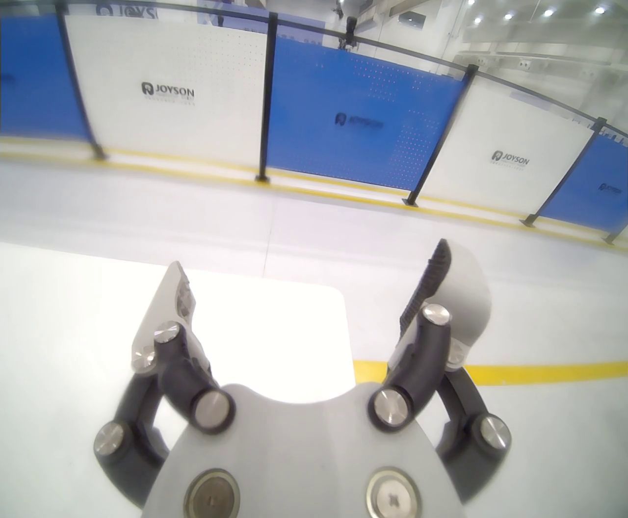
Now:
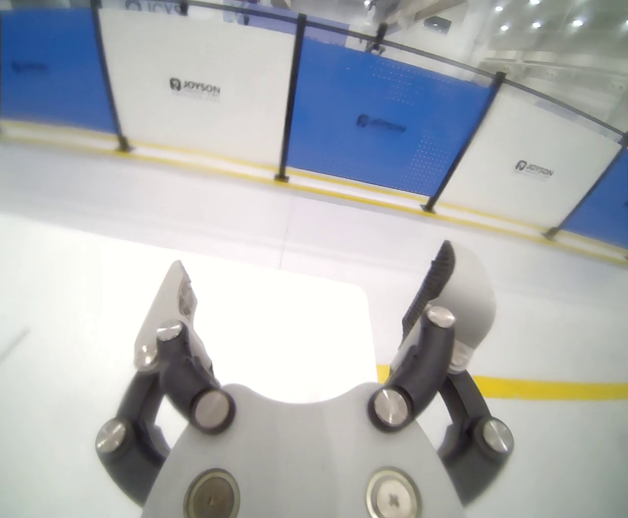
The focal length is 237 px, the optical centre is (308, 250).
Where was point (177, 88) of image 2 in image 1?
[150, 92]
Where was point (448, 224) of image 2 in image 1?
[431, 217]
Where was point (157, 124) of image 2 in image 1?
[131, 130]
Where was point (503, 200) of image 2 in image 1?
[483, 190]
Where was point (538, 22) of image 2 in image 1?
[510, 14]
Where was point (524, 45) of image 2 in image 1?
[497, 37]
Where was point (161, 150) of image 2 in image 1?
[137, 156]
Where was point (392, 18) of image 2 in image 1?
[367, 15]
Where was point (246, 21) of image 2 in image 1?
[220, 22]
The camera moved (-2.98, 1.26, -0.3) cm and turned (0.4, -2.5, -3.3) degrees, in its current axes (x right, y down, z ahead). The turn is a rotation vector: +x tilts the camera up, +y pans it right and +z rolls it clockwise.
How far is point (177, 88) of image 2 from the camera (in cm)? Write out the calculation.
Match in image 1: (150, 92)
Lens distortion: too large to triangulate
Depth by eye ~ 175.3 cm
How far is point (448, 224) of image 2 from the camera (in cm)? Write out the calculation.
Match in image 1: (431, 217)
Lens distortion: small
With the camera's turn undone = (431, 217) rotated by (-0.4, 2.5, 3.3) degrees = (446, 226)
Shift in x = 446 - 448 = -2 px, too small to triangulate
Depth by eye ~ 199.8 cm
